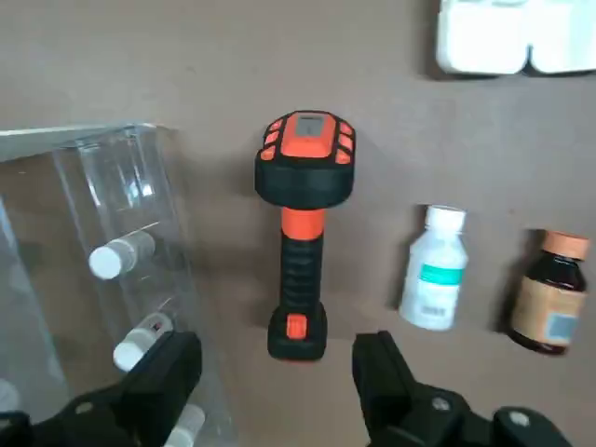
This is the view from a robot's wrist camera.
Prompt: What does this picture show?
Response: A black and orange handheld scanner lies on a brownish surface between a clear container holding white-capped bottles and two more bottles, with a white object in the top right corner and black gripper fingers at the bottom.

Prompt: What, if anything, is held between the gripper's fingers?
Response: Nothing is held between the gripper's fingers.

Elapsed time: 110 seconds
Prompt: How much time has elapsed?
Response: 110 seconds have elapsed.

Prompt: Along the viewing direction, how far away is the spot at pixel <535, 248>? Roughly is fine.
Response: 13 inches

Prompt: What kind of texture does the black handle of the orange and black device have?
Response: The black handle has a ribbed texture.

